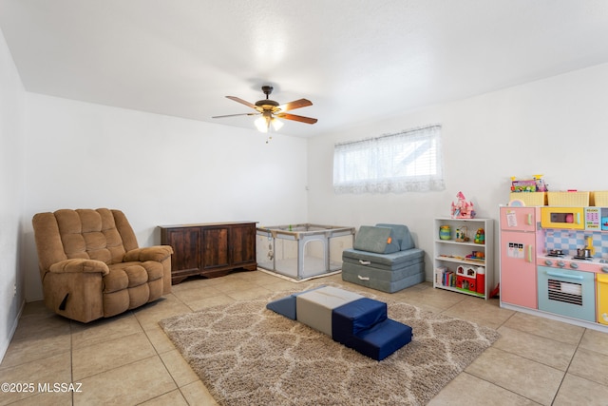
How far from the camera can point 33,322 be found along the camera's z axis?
2975 millimetres

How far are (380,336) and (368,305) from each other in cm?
28

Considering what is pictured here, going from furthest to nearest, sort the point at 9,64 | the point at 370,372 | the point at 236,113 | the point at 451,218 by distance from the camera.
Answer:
1. the point at 236,113
2. the point at 451,218
3. the point at 9,64
4. the point at 370,372

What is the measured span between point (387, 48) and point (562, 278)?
2894 mm

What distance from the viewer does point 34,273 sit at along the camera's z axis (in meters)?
3.70

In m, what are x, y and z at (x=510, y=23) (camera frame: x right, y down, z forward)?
(1.66, -1.44, 2.31)

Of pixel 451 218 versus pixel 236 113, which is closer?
pixel 451 218

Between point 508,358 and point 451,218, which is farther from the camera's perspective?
point 451,218

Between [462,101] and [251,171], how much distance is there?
3.77 metres

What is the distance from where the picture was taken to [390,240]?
4.23 m

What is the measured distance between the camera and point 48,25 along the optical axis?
2.32 m

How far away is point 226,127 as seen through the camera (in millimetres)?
5395

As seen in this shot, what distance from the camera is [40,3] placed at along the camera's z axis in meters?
2.07

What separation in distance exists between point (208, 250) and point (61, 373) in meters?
2.62

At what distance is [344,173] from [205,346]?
4.05 meters

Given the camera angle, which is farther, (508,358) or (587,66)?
(587,66)

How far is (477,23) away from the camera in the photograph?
2.30 m

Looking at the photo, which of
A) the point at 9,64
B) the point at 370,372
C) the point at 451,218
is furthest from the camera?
the point at 451,218

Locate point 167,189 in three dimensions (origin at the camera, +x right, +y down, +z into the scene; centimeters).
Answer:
(-225, -22, 473)

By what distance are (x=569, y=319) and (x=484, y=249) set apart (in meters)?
1.03

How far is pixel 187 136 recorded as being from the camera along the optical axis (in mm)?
4945

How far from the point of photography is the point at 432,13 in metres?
2.18

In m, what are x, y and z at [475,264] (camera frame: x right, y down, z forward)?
(2.26, 0.81, 3.78)
